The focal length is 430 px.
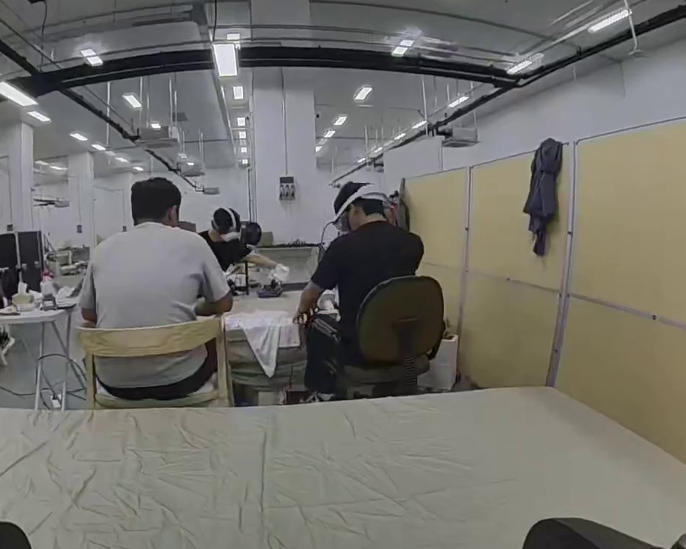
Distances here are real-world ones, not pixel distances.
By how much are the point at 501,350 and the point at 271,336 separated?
4.116 feet

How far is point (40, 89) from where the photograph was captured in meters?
5.077

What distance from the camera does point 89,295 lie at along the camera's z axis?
1350 millimetres

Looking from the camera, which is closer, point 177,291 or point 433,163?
point 177,291

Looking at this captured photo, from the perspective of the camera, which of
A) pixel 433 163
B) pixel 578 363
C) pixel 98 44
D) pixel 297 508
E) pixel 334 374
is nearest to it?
pixel 297 508

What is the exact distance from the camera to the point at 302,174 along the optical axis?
672.9 centimetres

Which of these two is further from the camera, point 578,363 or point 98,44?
point 98,44

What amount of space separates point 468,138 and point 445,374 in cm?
703.5

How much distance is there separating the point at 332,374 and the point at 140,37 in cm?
630.9

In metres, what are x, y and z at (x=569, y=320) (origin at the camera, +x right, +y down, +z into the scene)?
(0.996, 0.179, 1.708)

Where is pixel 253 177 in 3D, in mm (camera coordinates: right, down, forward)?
(-1369, -1551, 6522)

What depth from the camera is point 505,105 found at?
26.688 feet

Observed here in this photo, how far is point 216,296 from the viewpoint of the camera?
1.492m

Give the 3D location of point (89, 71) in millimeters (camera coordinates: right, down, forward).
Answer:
(-3716, -3233, 5280)

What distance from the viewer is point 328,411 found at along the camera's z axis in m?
1.174

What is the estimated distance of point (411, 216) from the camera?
3.498 meters

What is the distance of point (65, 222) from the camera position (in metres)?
6.316

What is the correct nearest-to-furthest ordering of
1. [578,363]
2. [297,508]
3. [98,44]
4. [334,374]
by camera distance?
[297,508] < [578,363] < [334,374] < [98,44]

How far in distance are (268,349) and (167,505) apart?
58.23 inches

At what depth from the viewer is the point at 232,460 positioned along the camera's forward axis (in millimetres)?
886

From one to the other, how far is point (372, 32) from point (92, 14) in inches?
187.00

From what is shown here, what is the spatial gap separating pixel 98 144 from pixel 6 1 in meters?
3.147

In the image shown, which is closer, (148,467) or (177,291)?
(148,467)
